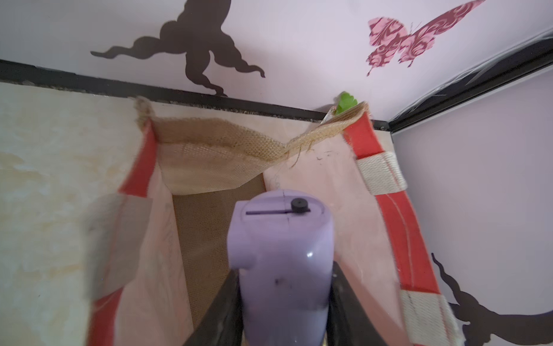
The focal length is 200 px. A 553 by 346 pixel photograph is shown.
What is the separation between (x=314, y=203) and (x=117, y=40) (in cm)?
34.2

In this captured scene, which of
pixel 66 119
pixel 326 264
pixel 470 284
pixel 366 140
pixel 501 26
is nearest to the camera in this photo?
pixel 326 264

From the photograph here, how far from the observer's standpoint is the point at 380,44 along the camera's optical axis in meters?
0.35

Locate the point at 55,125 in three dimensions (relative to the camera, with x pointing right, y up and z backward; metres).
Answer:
(-0.279, 0.057, -0.255)

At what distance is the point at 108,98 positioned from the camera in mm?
285

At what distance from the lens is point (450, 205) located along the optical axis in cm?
56.1

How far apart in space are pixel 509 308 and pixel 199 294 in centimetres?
69.5

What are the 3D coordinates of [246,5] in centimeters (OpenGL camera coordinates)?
(-3.9, 20.4, -25.2)

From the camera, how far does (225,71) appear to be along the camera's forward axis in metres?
0.34

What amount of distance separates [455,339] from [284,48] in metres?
0.38

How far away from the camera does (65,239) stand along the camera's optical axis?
24.1cm

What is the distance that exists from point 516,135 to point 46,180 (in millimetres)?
868

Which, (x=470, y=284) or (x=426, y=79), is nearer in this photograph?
(x=426, y=79)

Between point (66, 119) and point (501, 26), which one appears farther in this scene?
point (501, 26)

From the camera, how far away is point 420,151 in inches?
24.71

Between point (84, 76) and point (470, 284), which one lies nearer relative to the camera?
point (84, 76)

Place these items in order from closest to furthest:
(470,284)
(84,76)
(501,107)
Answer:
(84,76) < (501,107) < (470,284)

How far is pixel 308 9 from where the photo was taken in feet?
0.89

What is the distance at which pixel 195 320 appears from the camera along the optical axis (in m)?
0.27

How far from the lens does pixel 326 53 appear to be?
34.9 cm

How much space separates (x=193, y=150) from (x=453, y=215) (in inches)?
28.03

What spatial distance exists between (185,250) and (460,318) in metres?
0.73

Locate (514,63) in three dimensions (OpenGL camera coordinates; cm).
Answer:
(55.7, 23.9, -44.1)
